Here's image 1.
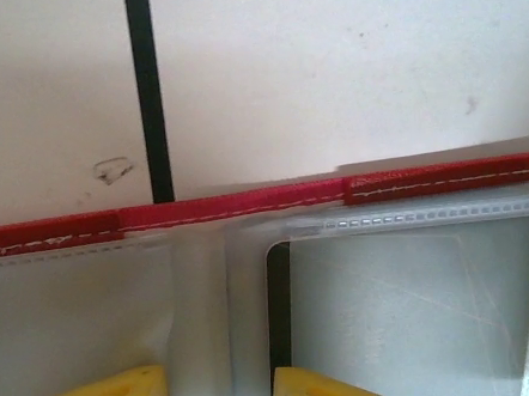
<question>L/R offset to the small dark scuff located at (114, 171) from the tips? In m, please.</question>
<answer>0.018 m left</answer>
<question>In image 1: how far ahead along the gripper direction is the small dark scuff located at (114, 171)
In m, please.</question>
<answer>0.008 m</answer>
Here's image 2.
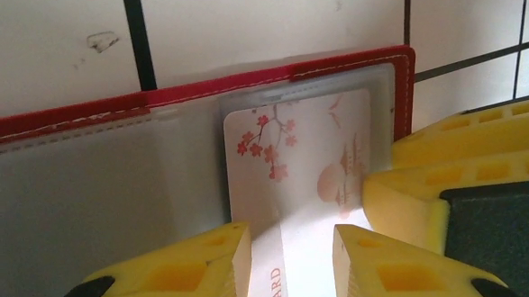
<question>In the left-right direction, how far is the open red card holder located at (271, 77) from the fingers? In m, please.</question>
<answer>0.006 m left</answer>
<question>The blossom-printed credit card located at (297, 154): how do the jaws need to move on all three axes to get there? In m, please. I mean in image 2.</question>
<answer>0.002 m right, 0.013 m up, 0.021 m forward</answer>
